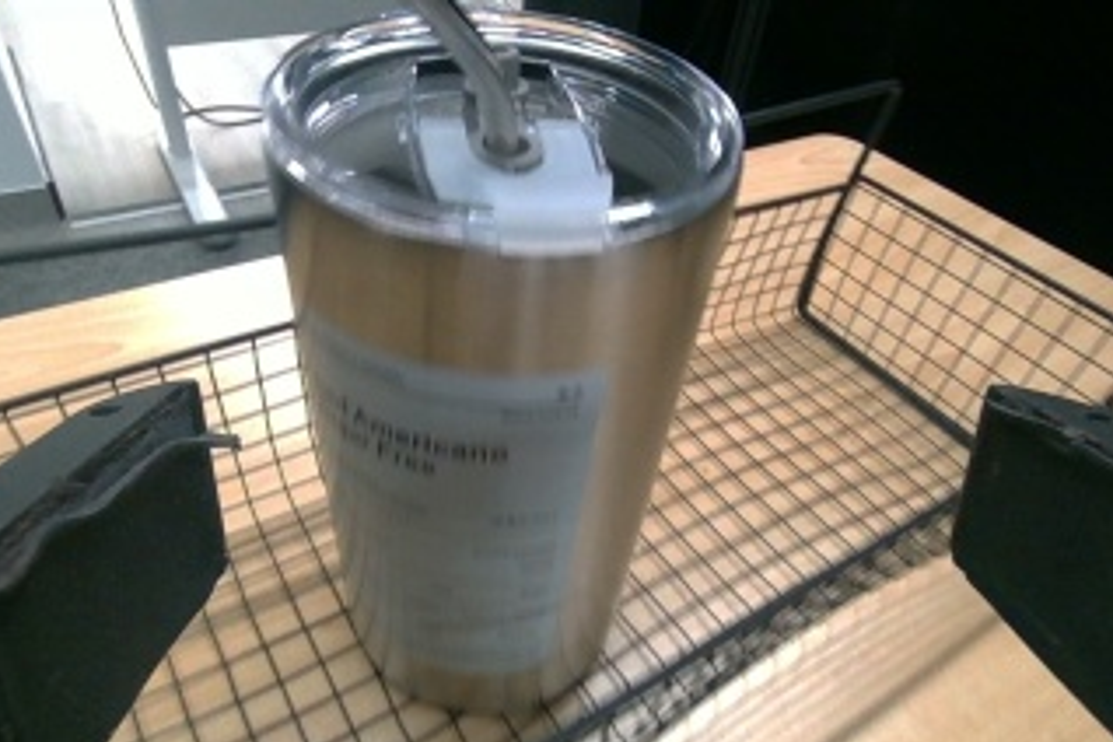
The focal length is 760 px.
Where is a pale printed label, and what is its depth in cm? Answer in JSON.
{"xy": [453, 509], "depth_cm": 15.6}
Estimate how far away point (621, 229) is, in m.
0.118
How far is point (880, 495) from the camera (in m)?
0.303
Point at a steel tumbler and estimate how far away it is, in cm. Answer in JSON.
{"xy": [498, 369], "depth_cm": 13.0}
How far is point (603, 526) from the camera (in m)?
0.173
